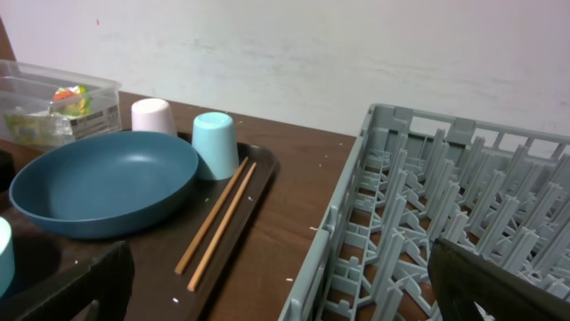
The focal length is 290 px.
the surface at (x=452, y=22) depth estimate: 47.7 centimeters
the surface at (x=414, y=31) camera distance: 49.9 centimeters
depth at the surface at (x=329, y=267): 25.8 centimeters
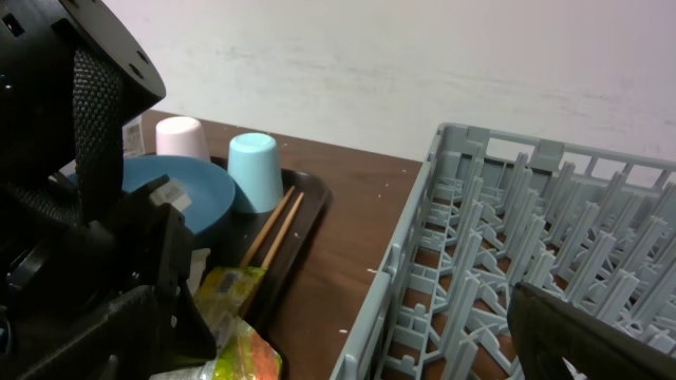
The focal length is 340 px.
the surface at (x=628, y=279) depth estimate: 25.2 centimeters
the surface at (x=428, y=261) camera distance: 37.1 centimeters
depth at the surface at (x=190, y=25): 64.7 centimeters
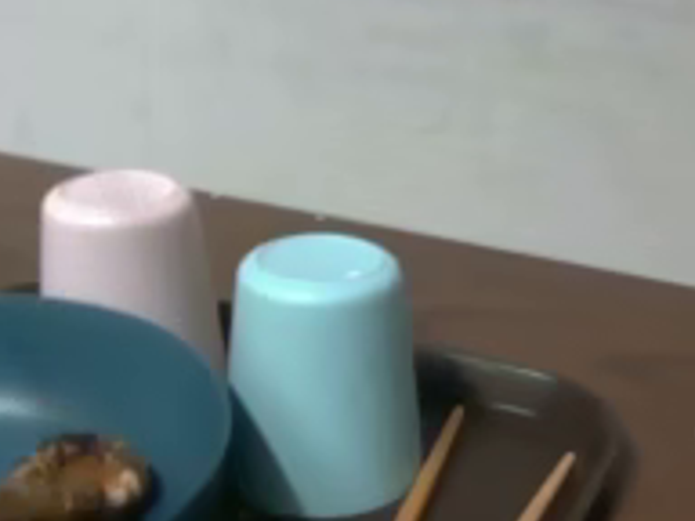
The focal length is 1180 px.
the surface at (x=237, y=150) depth estimate: 72.2 centimeters
the surface at (x=237, y=23) camera distance: 69.2 centimeters
depth at the surface at (x=504, y=331): 56.7 centimeters
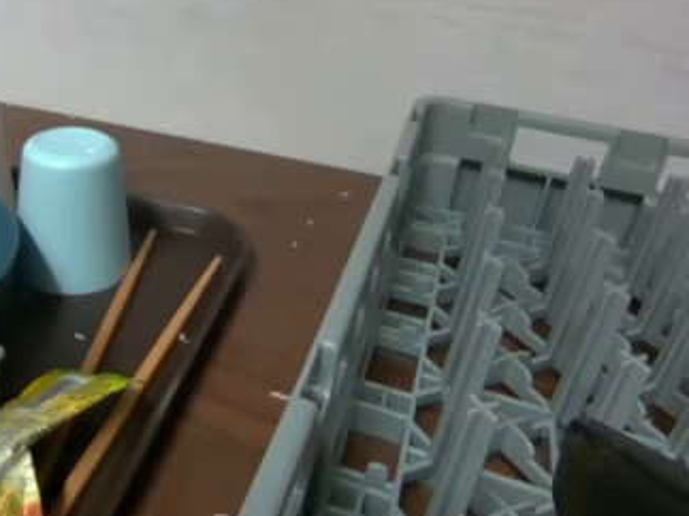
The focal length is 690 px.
the surface at (x=1, y=173) depth estimate: 42.7 centimeters
the surface at (x=154, y=376) camera distance: 34.7 centimeters
depth at the surface at (x=545, y=188): 53.0 centimeters
